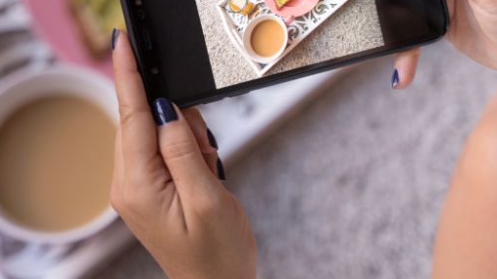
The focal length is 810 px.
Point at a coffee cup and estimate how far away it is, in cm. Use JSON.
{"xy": [44, 155], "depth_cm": 52.8}
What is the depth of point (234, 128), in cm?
56.2
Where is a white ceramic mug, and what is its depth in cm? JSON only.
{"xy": [1, 112], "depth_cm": 51.2}
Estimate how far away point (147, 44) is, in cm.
45.2
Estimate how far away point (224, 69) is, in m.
0.46
